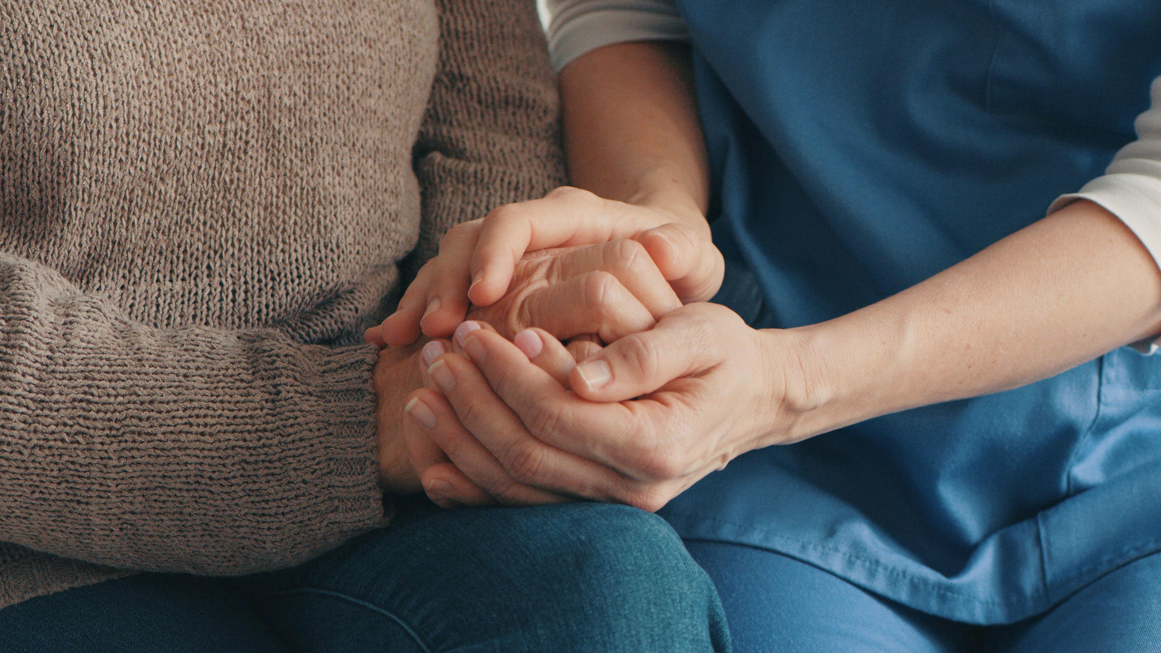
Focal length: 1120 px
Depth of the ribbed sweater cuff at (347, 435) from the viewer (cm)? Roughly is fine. 50 cm.
